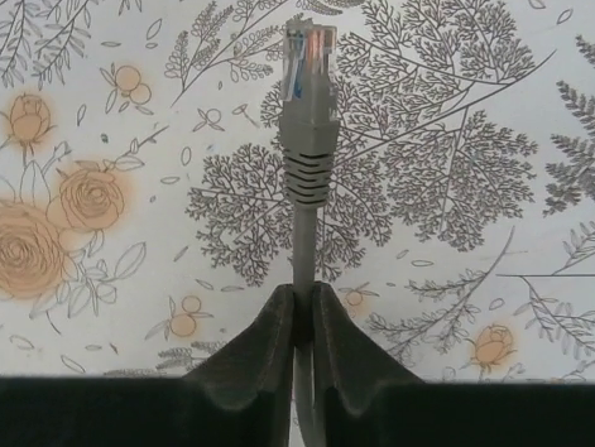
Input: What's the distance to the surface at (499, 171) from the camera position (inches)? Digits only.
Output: 8.0
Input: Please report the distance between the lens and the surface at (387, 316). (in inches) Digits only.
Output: 8.6
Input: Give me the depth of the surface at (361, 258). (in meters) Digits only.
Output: 0.213
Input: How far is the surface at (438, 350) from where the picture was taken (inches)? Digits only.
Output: 8.7
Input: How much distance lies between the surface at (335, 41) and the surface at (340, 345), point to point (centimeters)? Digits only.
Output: 13.3
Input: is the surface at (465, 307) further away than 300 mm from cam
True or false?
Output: false
